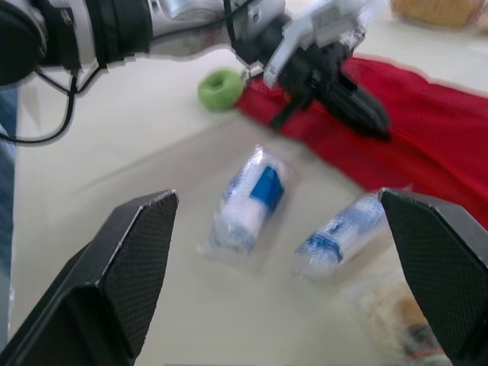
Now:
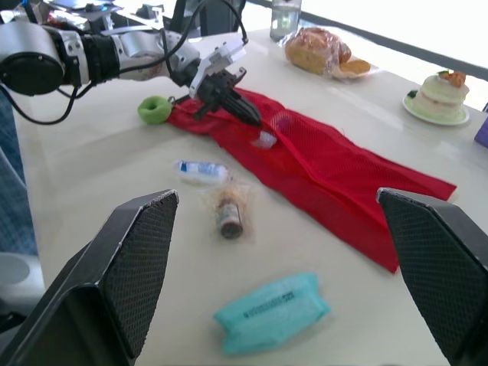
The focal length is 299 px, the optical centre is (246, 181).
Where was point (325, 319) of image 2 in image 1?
out of view
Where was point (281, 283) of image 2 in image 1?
out of view
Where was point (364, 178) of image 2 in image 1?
out of view
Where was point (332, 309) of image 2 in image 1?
out of view
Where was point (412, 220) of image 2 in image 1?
on the gripper
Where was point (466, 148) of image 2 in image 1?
out of view
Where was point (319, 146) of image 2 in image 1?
out of view
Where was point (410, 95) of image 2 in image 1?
out of view
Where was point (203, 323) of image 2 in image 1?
out of view
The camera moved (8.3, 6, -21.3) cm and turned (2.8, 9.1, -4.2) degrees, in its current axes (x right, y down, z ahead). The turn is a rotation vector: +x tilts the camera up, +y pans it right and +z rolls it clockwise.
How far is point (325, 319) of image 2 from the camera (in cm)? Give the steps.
In image 1: out of view, so can't triangulate
Estimated depth ≈ 27.5 cm
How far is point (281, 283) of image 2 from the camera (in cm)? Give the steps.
In image 1: out of view, so can't triangulate
Estimated depth ≈ 27.6 cm
